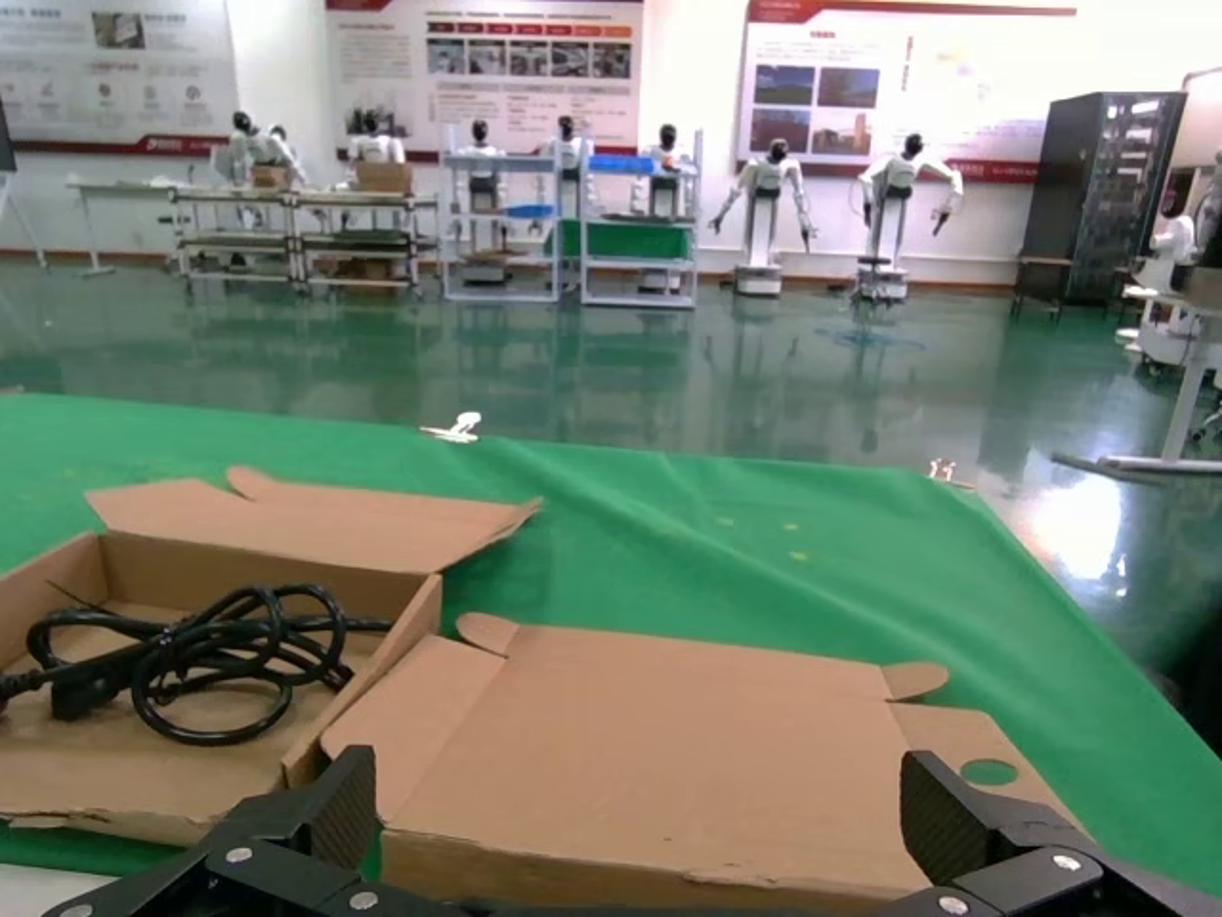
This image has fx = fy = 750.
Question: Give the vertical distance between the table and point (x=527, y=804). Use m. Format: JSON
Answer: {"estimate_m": 0.043}

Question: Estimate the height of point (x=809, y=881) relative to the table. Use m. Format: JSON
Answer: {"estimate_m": 0.041}

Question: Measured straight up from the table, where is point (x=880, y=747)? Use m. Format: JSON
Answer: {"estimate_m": 0.015}

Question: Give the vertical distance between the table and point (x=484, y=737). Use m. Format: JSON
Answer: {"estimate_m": 0.031}

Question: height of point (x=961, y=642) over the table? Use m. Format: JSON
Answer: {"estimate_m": 0.000}

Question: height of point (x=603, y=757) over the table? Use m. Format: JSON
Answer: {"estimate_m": 0.030}

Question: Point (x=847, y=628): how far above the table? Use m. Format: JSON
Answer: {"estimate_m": 0.000}

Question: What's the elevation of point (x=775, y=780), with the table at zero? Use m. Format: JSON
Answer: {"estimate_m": 0.026}

